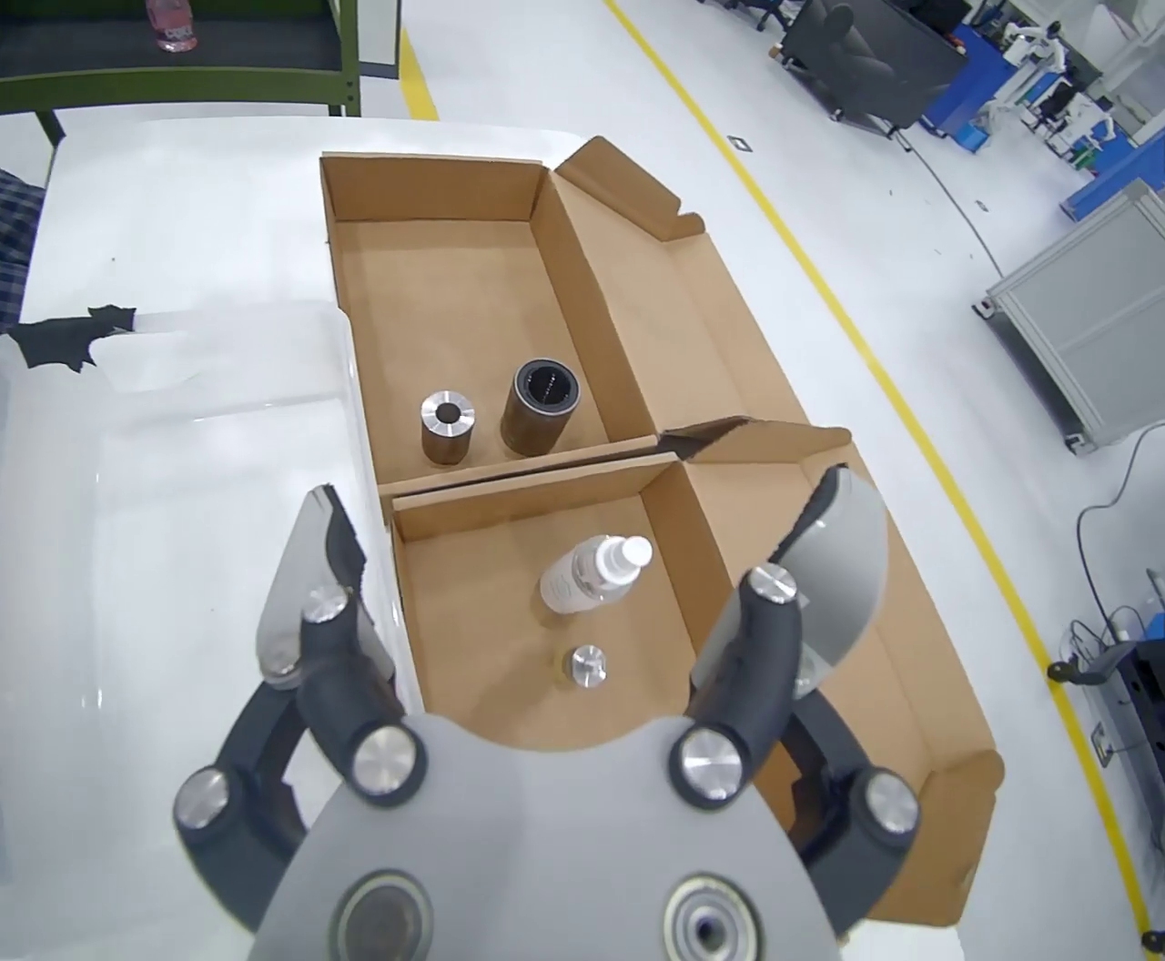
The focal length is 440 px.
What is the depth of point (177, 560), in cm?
28.3
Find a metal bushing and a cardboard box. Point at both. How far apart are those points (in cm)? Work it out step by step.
Metal bushing: at (543, 391), depth ≈ 35.0 cm
Cardboard box: at (584, 258), depth ≈ 39.9 cm
Difference across the image ≈ 13.7 cm
Depth difference = 39.9 - 35.0 = 4.9 cm
Distance = √(difference across the image² + depth difference²) = √(13.7² + 4.9²) = 14.5 cm
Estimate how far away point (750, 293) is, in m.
1.591
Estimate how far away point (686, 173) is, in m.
1.824
